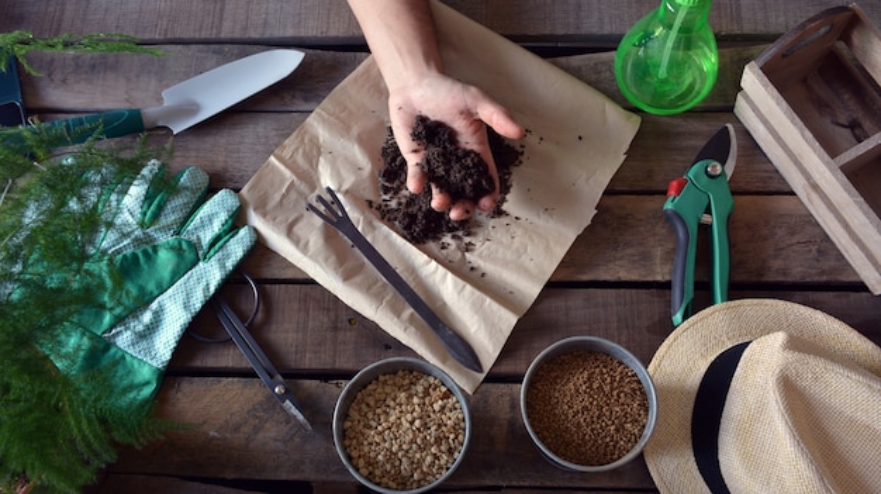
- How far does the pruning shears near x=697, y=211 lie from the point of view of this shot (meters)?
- It's roughly 0.996 meters from the lens.
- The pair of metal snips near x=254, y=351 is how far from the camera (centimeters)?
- Around 98.5 centimeters.
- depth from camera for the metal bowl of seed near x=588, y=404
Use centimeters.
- Looks like 93.4 centimeters.
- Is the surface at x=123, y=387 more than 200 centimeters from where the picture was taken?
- no
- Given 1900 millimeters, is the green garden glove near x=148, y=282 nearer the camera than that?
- yes
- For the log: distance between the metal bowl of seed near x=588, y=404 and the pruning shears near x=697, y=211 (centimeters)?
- About 22.5 centimeters.
